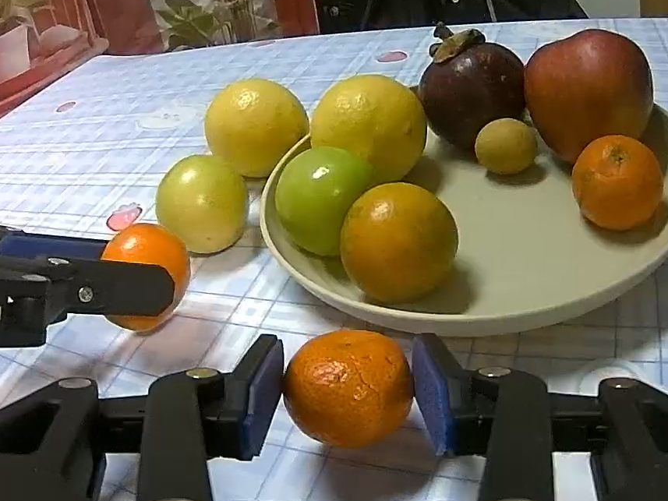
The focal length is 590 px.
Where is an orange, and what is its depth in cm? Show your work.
Location: (349, 380)
Endpoints: (329, 333), (366, 444)
Size in the image = sqrt((366 - 329)^2 + (444 - 333)^2) = 117 px
Physical size ≈ 2.9 cm
Distance from the camera = focal length * physical size / size in the image = 590 * 2.9 / 117 = 14.6 cm
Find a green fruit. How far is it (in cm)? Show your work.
Location: (323, 180)
Endpoints: (295, 242), (341, 148)
Size in the image = sqrt((341 - 295)^2 + (242 - 148)^2) = 105 px
Physical size ≈ 4.3 cm
Distance from the camera = focal length * physical size / size in the image = 590 * 4.3 / 105 = 24.2 cm
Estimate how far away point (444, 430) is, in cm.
10.0
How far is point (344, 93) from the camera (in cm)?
27.0
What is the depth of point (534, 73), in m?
0.253
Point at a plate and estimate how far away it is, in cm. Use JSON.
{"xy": [531, 261], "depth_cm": 22.1}
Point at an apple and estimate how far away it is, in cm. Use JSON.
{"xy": [588, 82], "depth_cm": 22.7}
